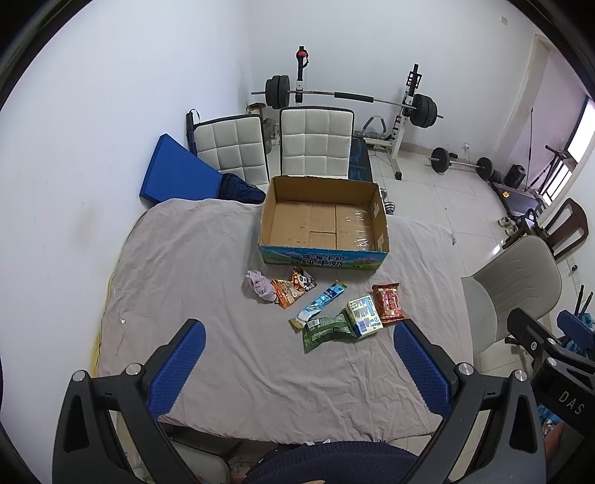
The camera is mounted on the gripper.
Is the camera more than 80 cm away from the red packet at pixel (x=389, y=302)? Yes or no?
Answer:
No
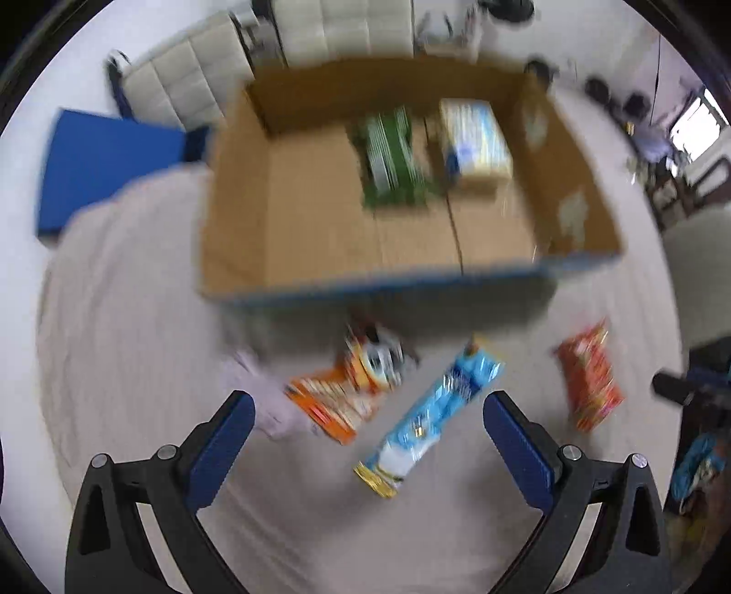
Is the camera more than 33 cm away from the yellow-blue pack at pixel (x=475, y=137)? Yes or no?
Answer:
No
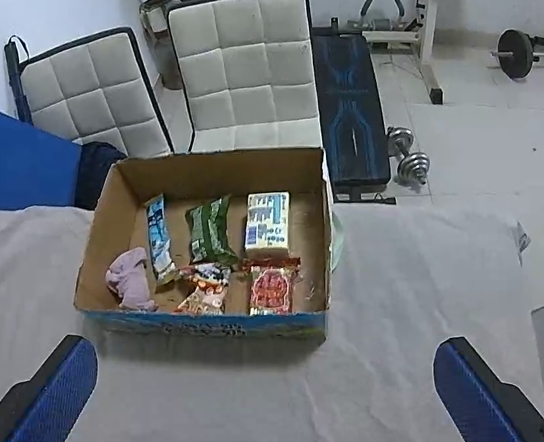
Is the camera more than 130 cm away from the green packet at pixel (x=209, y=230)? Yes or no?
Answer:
No
